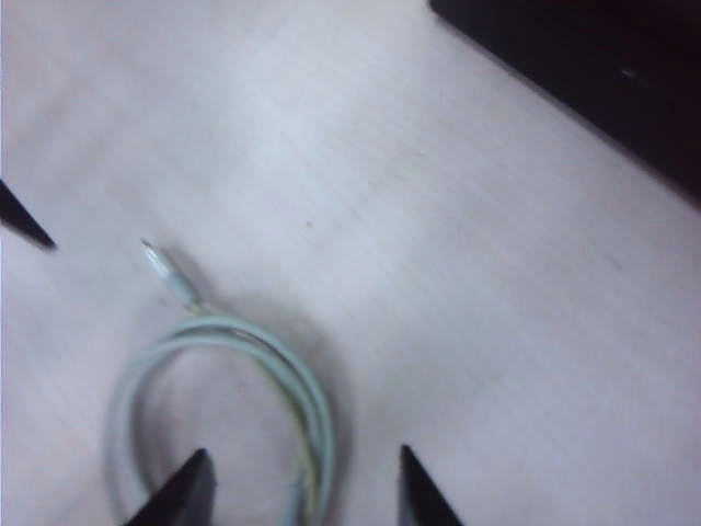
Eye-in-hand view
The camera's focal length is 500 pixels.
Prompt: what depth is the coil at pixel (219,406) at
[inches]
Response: about 6.7 inches

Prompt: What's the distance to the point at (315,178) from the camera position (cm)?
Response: about 17.9 centimetres

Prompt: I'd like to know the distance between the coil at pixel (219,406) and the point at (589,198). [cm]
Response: about 13.7 centimetres

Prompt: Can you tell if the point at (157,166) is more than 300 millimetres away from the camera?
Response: no

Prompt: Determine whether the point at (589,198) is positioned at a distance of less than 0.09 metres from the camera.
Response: no

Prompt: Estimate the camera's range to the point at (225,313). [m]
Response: about 0.176 metres

